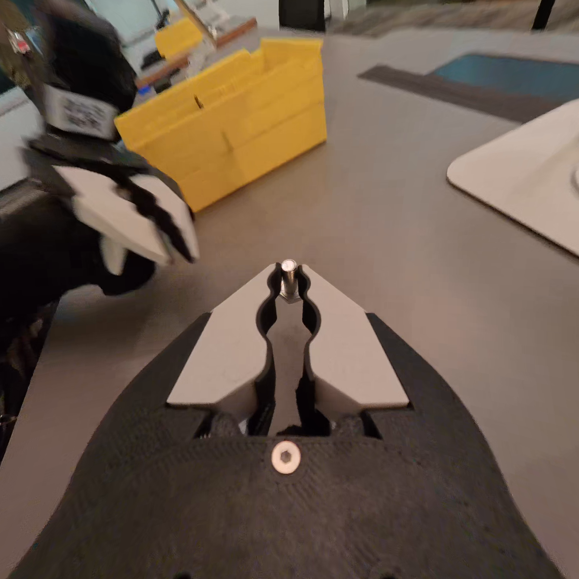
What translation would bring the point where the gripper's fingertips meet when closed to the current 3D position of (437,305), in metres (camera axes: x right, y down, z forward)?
(0.104, 0.026, 0.019)

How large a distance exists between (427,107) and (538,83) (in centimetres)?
11.1

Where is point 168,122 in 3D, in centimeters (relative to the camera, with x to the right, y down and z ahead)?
(-20.9, -28.8, 42.0)

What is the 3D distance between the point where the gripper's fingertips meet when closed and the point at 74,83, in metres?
0.20

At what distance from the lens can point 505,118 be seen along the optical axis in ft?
0.85

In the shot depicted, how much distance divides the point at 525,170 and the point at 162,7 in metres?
5.27

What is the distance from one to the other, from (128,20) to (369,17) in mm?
3308

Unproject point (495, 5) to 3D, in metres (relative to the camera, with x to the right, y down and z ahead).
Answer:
(1.865, -2.575, 2.201)

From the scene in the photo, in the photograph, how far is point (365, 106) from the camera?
1.245 feet

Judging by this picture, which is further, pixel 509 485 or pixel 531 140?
pixel 531 140

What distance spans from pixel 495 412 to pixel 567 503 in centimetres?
3.8

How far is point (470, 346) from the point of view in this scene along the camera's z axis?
0.15 m

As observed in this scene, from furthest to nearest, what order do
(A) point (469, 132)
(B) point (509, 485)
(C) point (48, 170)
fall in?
(A) point (469, 132) > (C) point (48, 170) > (B) point (509, 485)

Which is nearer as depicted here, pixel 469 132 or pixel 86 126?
pixel 86 126

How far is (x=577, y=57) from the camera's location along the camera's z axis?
283mm

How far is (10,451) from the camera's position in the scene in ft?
0.70

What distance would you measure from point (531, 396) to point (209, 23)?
2716 mm

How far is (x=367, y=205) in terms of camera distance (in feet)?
0.83

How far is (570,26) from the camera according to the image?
1628 millimetres

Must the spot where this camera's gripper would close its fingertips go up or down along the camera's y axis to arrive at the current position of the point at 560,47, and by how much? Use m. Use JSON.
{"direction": "up", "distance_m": 0.290}

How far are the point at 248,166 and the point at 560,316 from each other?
34.0 centimetres

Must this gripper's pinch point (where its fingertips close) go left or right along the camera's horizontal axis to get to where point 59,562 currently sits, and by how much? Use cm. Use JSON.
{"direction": "left", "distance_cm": 3.6}

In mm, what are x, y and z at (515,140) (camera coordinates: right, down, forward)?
(217, -143, 233)

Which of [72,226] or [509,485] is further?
[72,226]

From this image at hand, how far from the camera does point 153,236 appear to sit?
14.6 centimetres

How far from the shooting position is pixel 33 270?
22.1 cm

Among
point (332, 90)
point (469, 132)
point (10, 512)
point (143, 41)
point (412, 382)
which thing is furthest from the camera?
point (143, 41)
